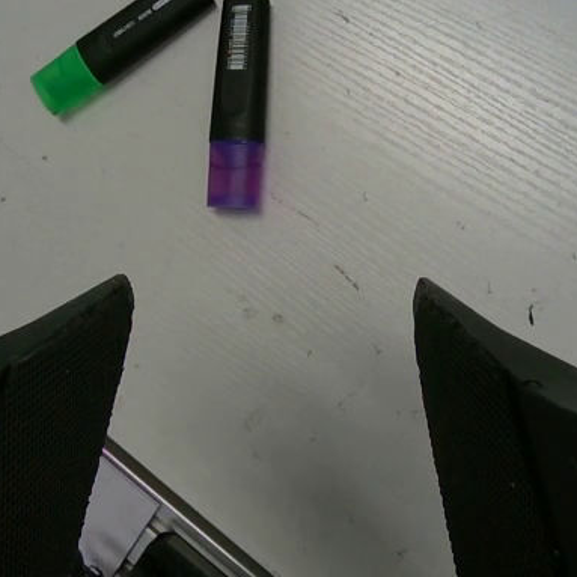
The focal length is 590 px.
(1) What side-to-side motion aligns the claw with the green marker at (100, 58)? Reply in plain English.
Solution: For the fingers to line up with the green marker at (100, 58), the hand should shift 0.095 m to the left.
(2) Gripper pointing at the purple marker at (240, 103) with under 0.04 m of offset from its axis? (yes/no)
Solution: No.
(3) What forward distance along the approach axis separates the fingertips from the purple marker at (240, 103)? Reply in plain English.
Solution: The approach depth from the fingertips to the purple marker at (240, 103) is about 0.141 m.
(4) Tell me the distance from the camera to the green marker at (100, 58). Reply in plain English.
Solution: Seen from the camera, the green marker at (100, 58) lies at a depth of 0.300 m.
